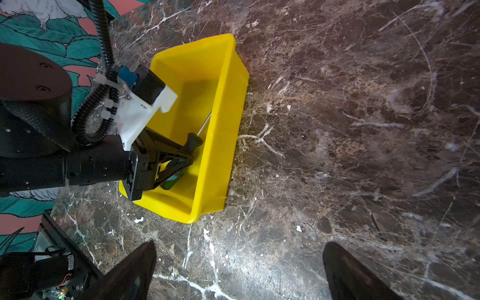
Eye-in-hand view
[request] Is the screwdriver leftward or rightward of the gripper? Tell me briefly.
[reply] It's left for the screwdriver.
[request] The screwdriver: still ahead of the fingertips after they advance 10 cm in the direction they face? (yes/no)
[reply] Yes.
